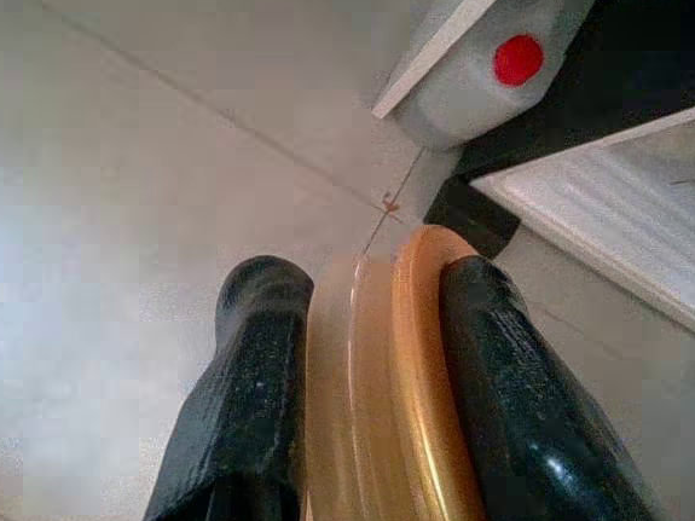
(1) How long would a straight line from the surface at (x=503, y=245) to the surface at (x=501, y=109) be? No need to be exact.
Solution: 0.22 meters
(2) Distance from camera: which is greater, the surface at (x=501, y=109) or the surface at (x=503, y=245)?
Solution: the surface at (x=503, y=245)
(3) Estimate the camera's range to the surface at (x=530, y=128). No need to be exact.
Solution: 0.49 meters
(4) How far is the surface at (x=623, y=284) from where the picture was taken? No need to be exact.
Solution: 0.70 meters
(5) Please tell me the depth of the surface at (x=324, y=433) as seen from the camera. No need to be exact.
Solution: 0.07 meters
